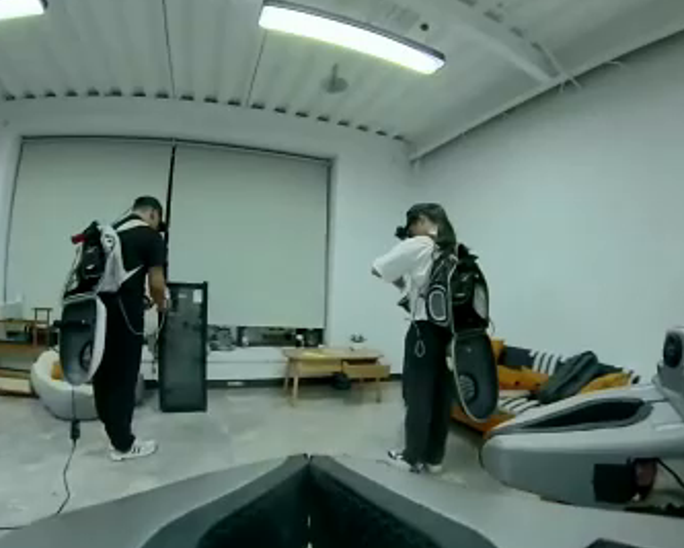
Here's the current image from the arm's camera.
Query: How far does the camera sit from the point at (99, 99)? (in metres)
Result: 2.492 metres
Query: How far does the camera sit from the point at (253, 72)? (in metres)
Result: 2.554 metres
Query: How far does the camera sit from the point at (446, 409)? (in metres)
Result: 1.624 metres
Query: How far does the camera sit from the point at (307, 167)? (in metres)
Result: 3.668 metres
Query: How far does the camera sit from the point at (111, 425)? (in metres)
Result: 1.349 metres
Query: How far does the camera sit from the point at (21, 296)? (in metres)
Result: 2.236 metres
